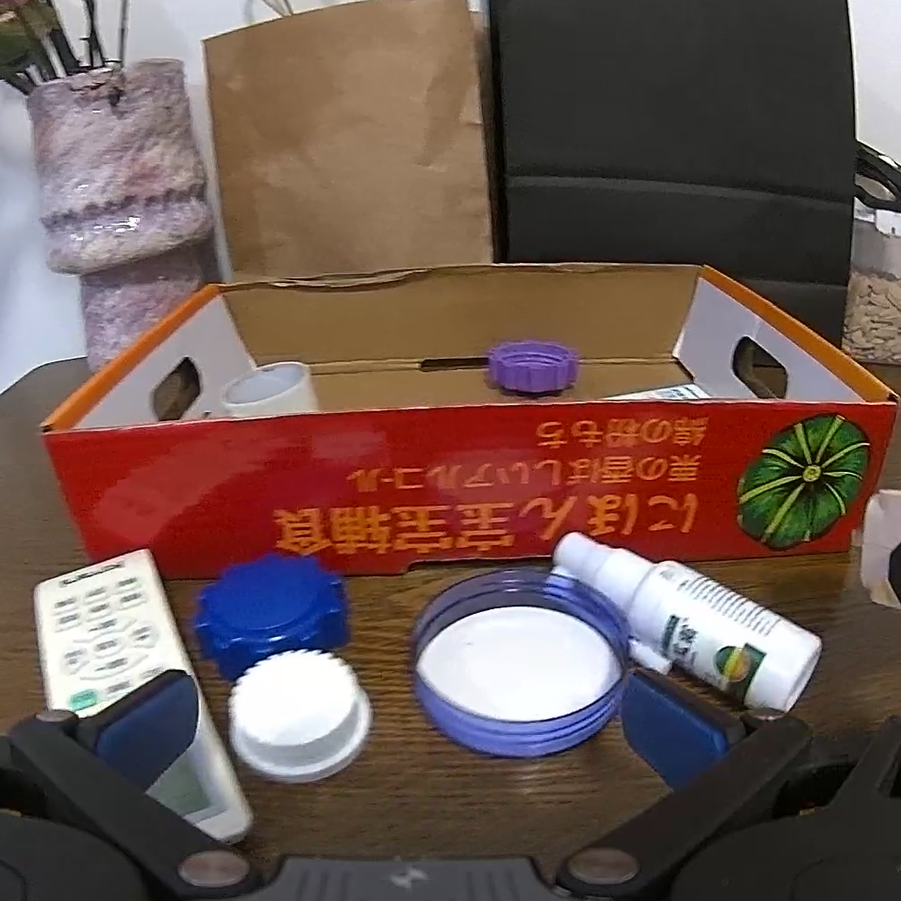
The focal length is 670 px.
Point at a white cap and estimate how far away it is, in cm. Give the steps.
Pixel: (298, 710)
Endpoints: (230, 722), (370, 711)
Span in the image = sqrt((370 - 230)^2 + (722 - 711)^2) = 140 px
Real span: about 4.1 cm
Distance = focal length * real span / span in the image = 670 * 4.1 / 140 = 19.6 cm
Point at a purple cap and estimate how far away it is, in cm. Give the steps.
Pixel: (526, 367)
Endpoints: (488, 367), (577, 367)
Span in the image = 577 - 488 = 89 px
Real span: about 5.4 cm
Distance = focal length * real span / span in the image = 670 * 5.4 / 89 = 40.7 cm
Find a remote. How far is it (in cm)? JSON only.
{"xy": [110, 633], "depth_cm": 20.3}
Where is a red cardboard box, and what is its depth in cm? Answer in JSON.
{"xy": [412, 465], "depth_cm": 22.4}
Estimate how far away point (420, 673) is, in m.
0.20
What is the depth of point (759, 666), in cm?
16.9
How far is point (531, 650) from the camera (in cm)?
21.0
